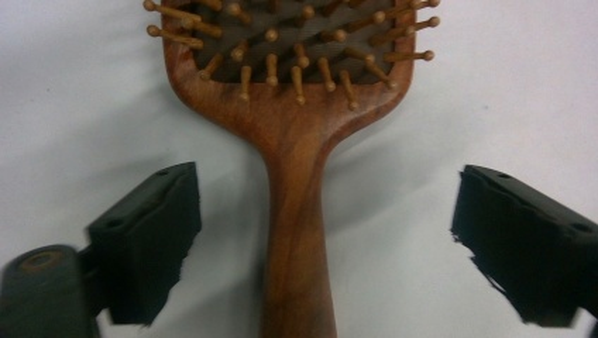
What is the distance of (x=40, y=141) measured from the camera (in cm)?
10.4

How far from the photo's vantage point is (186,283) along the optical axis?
4.52 inches

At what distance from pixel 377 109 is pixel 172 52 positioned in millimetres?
63

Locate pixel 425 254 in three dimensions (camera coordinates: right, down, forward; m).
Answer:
(0.053, 0.036, 0.129)

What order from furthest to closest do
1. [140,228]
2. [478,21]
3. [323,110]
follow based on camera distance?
[478,21] → [323,110] → [140,228]

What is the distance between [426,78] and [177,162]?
0.10 meters

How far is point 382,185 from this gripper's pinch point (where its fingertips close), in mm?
26

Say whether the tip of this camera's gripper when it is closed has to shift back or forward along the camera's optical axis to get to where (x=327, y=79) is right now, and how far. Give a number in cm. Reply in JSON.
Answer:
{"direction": "back", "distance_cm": 3.4}

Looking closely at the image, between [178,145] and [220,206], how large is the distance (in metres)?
0.03

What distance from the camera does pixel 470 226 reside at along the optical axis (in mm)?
86

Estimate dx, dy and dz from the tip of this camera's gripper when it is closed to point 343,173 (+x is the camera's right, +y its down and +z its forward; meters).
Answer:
(0.008, -0.006, 0.007)

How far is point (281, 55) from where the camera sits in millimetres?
82

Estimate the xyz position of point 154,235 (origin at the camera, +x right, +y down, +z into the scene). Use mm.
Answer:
(-31, 15, 66)

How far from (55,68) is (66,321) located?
0.311 feet

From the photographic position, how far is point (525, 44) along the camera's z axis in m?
0.13

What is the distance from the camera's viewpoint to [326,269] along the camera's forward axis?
0.09 m

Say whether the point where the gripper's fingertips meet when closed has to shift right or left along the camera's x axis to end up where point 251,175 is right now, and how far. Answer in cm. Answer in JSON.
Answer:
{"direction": "left", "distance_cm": 2.7}

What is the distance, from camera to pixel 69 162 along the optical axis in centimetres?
10.6

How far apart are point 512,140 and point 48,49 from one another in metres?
0.18

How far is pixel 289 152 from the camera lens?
0.10 metres

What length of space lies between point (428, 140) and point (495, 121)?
0.03 meters

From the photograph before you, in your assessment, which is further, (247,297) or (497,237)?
(247,297)

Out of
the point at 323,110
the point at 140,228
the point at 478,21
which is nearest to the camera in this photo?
the point at 140,228

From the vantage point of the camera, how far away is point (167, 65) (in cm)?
9.0

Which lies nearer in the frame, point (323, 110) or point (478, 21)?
point (323, 110)

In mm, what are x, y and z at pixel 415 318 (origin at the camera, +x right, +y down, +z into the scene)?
(50, 64, 130)
